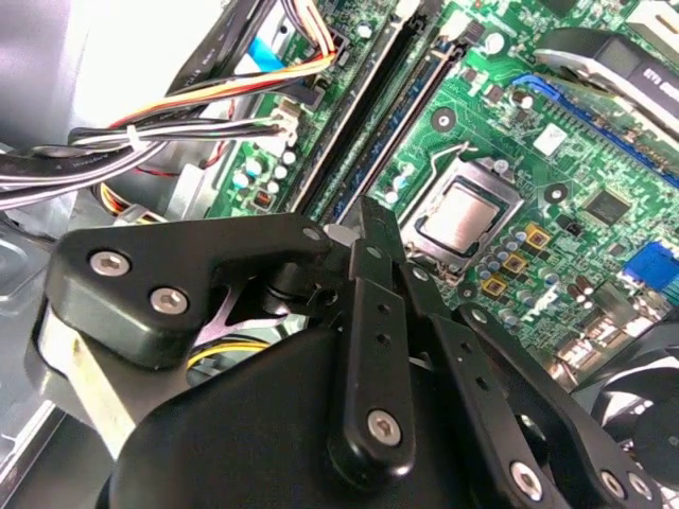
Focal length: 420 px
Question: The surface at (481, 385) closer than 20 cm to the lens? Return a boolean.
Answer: true

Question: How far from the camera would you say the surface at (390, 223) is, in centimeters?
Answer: 15.7 cm

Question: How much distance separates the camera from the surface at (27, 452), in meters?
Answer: 0.170 m

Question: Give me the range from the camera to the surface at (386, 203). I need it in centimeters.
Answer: 22.7 cm

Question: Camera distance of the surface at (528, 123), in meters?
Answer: 0.204 m

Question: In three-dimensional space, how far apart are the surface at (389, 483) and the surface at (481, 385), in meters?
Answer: 0.035 m

